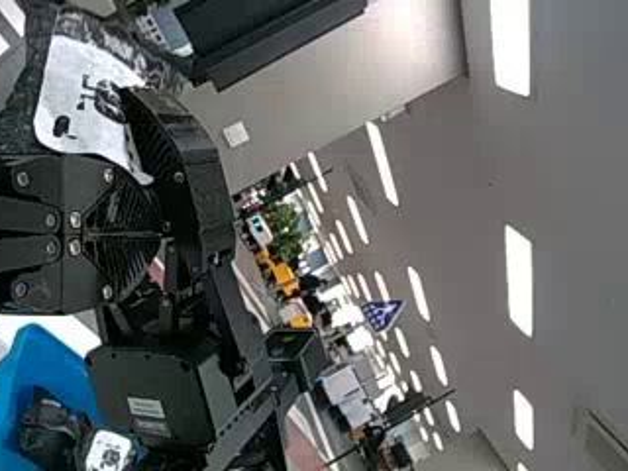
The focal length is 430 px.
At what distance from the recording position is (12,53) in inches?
117.71

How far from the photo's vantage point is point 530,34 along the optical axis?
2124mm

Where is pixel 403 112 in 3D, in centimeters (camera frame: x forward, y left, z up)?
(412.8, -85.3, 118.4)

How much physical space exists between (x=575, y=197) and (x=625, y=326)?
0.83 metres

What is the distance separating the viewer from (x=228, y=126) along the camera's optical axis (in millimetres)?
2462

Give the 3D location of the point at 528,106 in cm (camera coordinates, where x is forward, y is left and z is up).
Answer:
(240.4, -119.0, 71.6)

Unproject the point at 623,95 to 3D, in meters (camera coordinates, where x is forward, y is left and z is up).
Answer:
(1.817, -1.284, 0.586)

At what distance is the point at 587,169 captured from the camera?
2.21 meters

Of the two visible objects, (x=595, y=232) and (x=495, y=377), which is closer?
(x=595, y=232)

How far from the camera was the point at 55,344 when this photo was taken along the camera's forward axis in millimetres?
510

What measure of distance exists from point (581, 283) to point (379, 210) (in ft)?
13.83

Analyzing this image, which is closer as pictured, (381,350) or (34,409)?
(34,409)

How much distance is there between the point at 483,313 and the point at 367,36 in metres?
3.36

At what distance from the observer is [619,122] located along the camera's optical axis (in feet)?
6.21

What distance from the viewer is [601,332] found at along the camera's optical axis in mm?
2782

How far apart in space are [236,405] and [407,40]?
2713 mm

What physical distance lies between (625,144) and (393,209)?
4.11 meters

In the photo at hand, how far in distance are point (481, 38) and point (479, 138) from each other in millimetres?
744

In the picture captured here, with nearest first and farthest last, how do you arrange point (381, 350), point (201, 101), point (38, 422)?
point (38, 422) < point (201, 101) < point (381, 350)

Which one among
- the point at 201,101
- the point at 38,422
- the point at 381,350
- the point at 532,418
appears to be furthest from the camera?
the point at 381,350

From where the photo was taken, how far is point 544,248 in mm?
2941

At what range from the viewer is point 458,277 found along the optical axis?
4.90 metres

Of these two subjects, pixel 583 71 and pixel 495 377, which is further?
pixel 495 377
